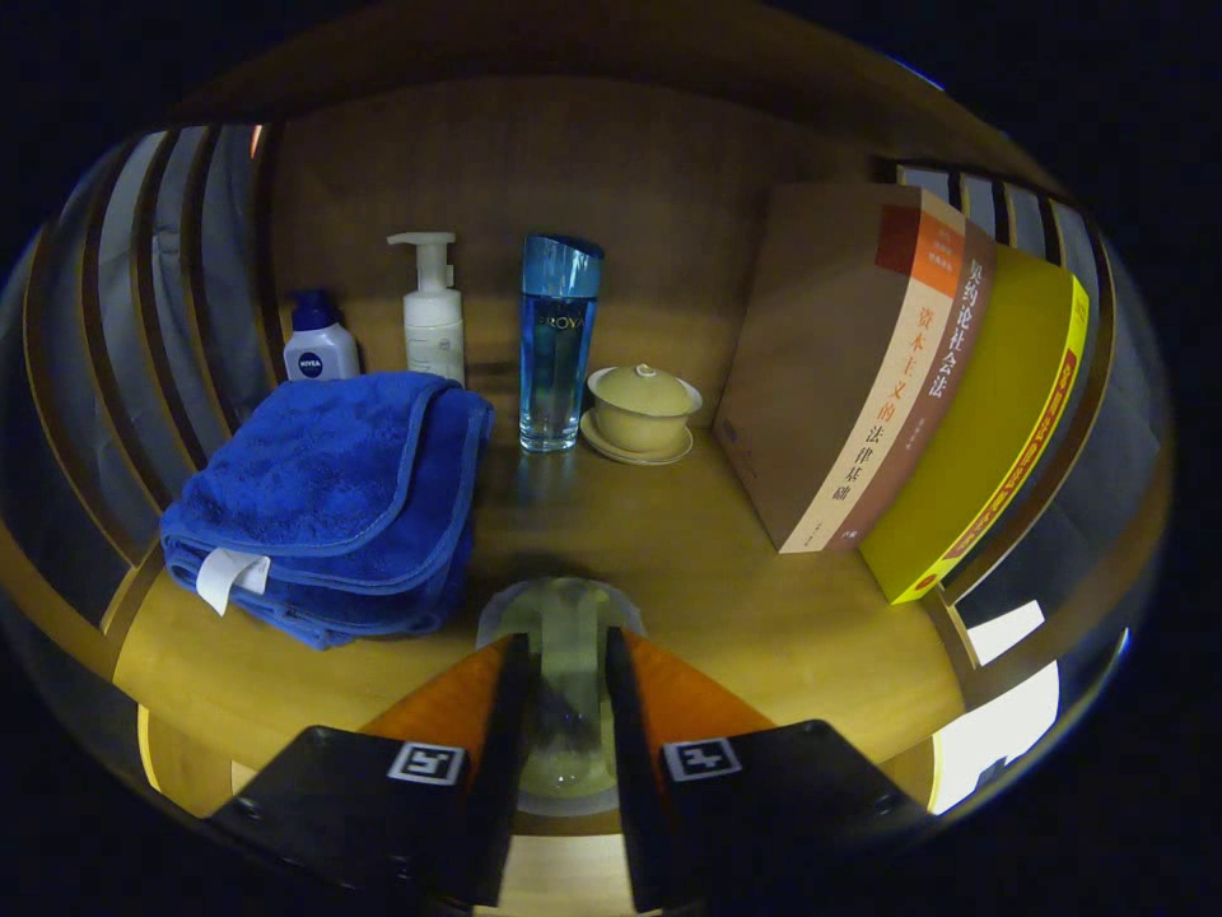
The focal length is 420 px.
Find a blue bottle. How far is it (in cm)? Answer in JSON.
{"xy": [563, 259], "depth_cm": 24.8}
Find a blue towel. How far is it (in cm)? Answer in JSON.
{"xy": [336, 488], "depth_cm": 18.6}
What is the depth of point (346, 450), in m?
0.195
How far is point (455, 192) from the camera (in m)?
0.262
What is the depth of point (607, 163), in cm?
24.7
